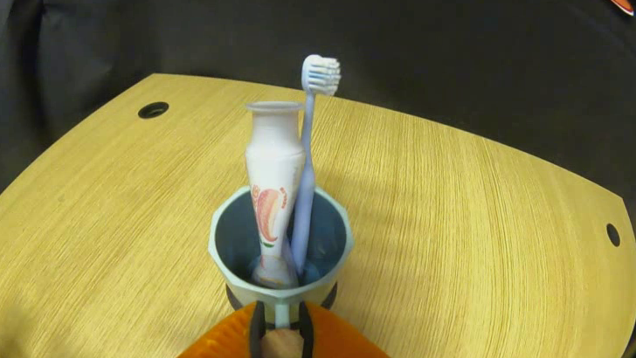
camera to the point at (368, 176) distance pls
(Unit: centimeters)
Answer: 32.6 centimeters.
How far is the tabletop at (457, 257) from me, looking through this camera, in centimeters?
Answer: 25.2 centimeters.
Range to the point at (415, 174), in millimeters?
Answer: 334 millimeters.
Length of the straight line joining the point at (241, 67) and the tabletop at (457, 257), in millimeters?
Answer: 449 millimeters.
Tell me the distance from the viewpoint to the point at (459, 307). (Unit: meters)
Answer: 0.211 meters.
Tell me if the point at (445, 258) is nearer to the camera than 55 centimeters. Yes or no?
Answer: Yes.
